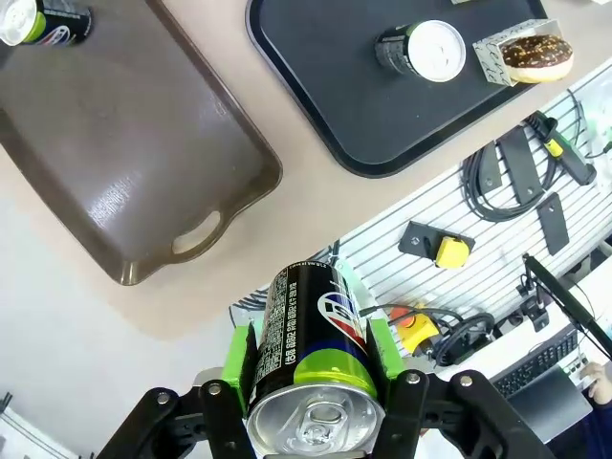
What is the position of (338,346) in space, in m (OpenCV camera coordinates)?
(0.013, 0.044, 0.132)

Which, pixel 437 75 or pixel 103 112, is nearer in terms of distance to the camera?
pixel 437 75

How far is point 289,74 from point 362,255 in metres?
0.38

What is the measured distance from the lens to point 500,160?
55.4 centimetres

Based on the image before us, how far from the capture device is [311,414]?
0.12 m

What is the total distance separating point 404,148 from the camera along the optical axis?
39.3 cm

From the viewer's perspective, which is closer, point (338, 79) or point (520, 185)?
point (338, 79)

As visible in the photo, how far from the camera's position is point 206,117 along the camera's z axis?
36.1cm

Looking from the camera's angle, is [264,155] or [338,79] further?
[264,155]

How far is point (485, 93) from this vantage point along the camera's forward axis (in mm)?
362

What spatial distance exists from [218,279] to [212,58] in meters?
0.29

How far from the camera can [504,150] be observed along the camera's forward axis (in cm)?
53.7

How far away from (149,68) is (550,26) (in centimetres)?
46.2

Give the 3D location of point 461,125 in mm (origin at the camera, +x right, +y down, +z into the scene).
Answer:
(187, -130, 376)

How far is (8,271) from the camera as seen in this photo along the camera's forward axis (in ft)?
1.48

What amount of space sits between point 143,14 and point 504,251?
29.77 inches

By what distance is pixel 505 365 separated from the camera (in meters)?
0.79

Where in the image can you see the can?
(314, 345)
